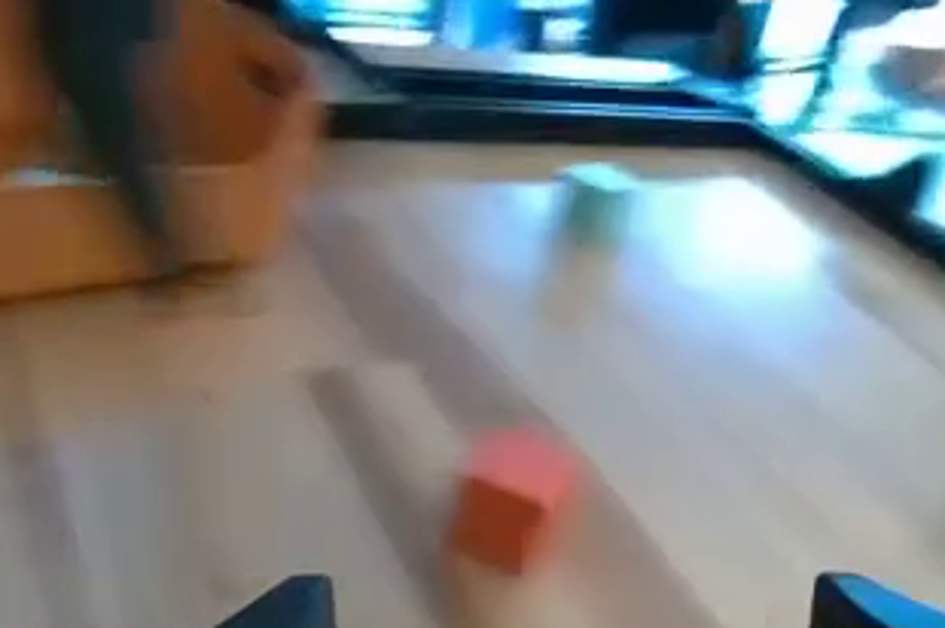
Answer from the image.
(1) I'm about to grab the orange block near 522,471. How wide is it in m? Leave out the unit.
Solution: 0.032
(2) Can you tell how far the orange block near 522,471 is from the camera in m? Leave out the unit.
Solution: 0.299
